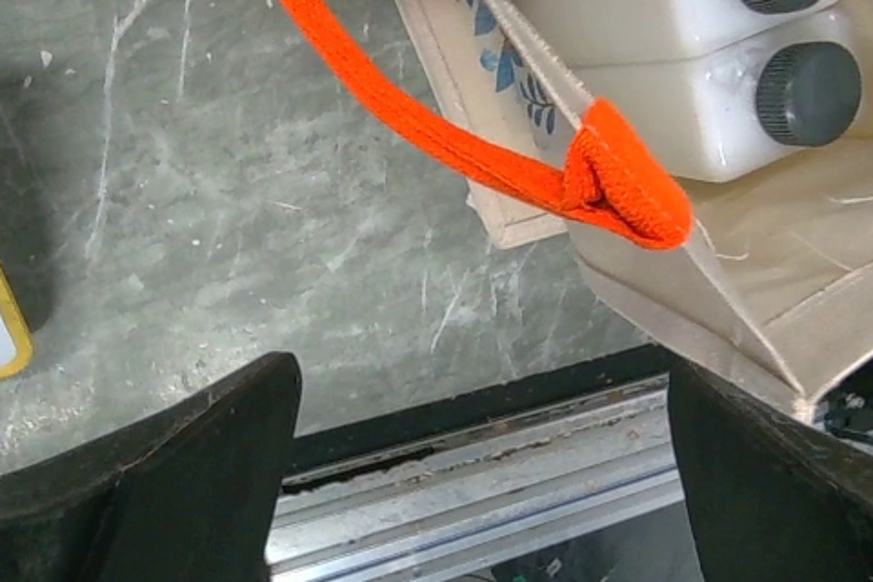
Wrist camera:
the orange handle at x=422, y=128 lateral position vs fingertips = 2.3 centimeters left.
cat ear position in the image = Cat ear not found.
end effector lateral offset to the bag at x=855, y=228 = 12.4 centimeters right.
